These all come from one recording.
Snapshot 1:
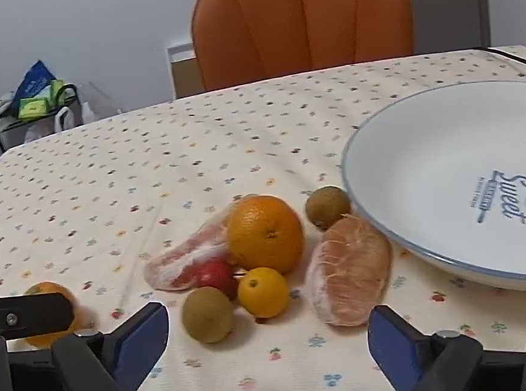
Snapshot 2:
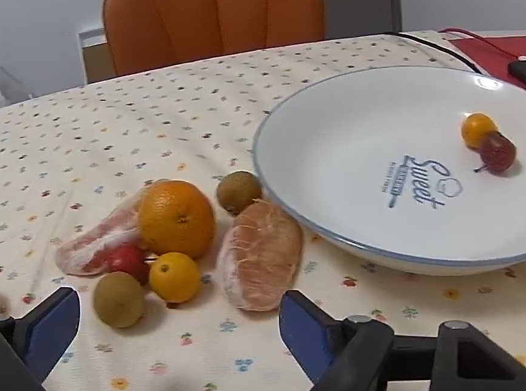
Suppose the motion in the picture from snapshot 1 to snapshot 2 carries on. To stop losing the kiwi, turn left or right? left
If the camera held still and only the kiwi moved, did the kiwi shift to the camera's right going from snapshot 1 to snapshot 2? no
